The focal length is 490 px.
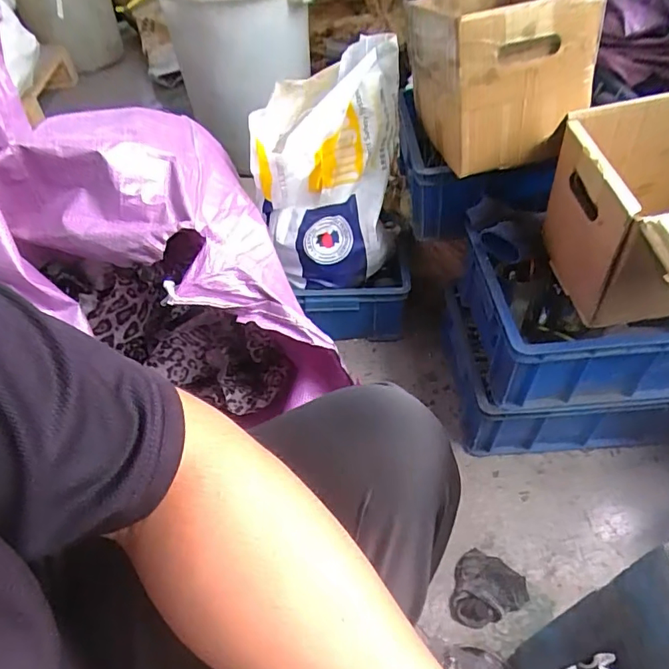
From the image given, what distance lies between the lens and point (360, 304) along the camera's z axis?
37.40 inches

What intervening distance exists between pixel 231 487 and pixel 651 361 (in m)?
0.641

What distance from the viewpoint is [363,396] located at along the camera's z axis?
369 millimetres

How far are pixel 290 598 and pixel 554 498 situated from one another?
0.679 meters

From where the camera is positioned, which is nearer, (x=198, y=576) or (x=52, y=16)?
(x=198, y=576)

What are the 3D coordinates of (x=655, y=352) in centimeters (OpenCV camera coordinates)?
(42.6, 2.4, 65.7)

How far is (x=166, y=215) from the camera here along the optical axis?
22.94 inches

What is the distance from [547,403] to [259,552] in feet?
1.981

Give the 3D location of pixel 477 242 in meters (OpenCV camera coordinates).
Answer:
(0.223, -0.144, 0.774)

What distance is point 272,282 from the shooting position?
2.391 ft

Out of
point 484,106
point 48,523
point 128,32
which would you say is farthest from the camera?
point 128,32

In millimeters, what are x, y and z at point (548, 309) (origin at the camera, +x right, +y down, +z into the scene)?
(355, -41, 819)

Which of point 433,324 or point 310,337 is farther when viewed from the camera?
point 433,324

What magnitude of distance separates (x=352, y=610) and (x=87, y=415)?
0.162m

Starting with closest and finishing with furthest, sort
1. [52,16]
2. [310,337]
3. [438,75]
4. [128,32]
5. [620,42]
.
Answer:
[310,337], [438,75], [620,42], [52,16], [128,32]

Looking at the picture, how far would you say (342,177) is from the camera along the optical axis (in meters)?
0.879

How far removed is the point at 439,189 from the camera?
800mm

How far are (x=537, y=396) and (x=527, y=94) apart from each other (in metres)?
0.415

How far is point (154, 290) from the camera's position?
75.3 cm

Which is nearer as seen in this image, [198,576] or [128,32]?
[198,576]

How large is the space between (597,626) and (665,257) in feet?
1.128

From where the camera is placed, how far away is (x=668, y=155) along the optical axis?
662 millimetres

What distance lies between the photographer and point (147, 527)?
257 millimetres
